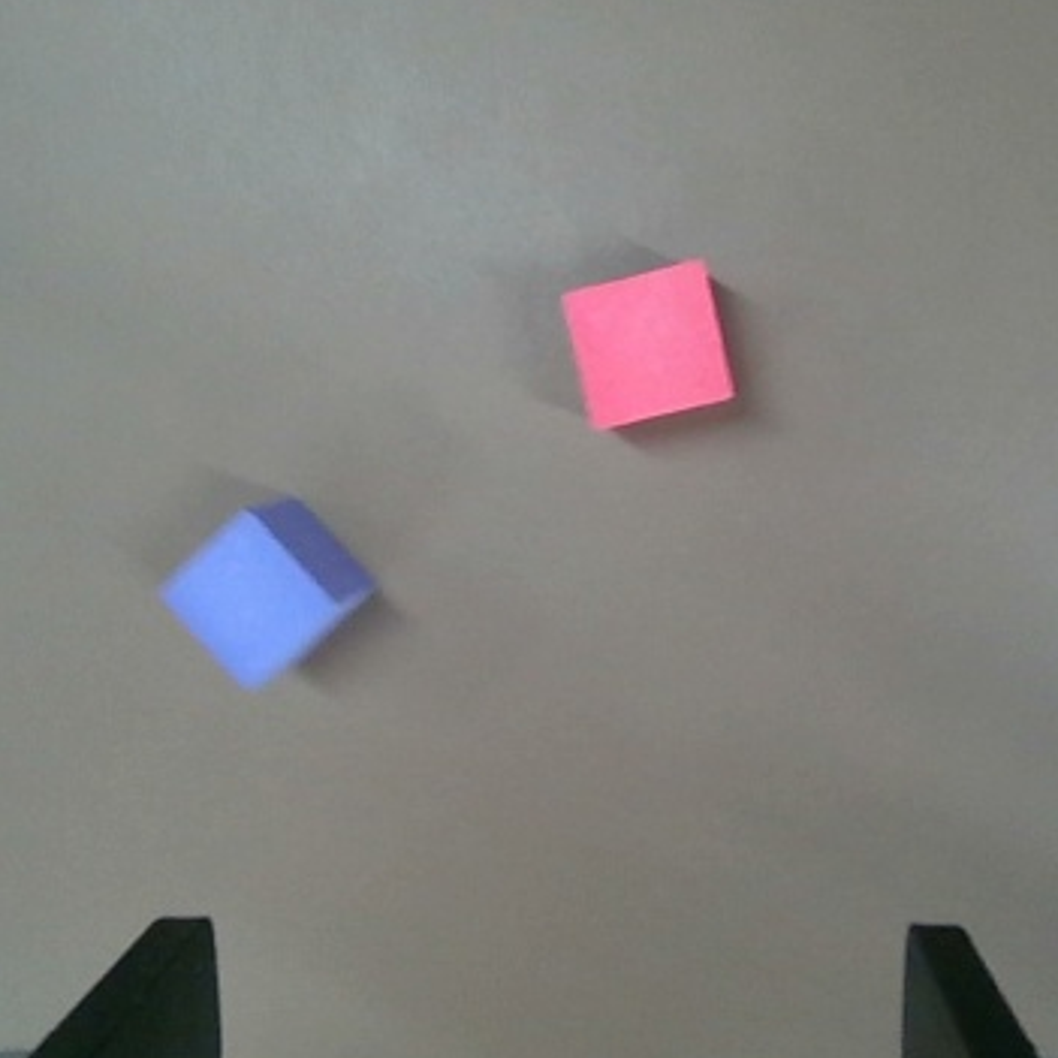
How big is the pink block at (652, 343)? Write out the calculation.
Actual span ≈ 6.3 cm
Endpoints: (575, 362), (719, 328)
Apparent span = √((719 − 575)² + (362 − 328)²) = 148 px
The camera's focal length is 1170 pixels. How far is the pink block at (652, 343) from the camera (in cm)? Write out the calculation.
Distance = focal length × actual span ÷ apparent span = 1170 × 6.3 ÷ 148 = 49.8 cm
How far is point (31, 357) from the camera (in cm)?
57.8
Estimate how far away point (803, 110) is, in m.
0.54
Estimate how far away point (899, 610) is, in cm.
56.1
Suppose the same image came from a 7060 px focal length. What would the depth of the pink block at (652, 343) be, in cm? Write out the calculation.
Distance = focal length × actual span ÷ apparent span = 7060 × 6.3 ÷ 148 = 300.5 cm
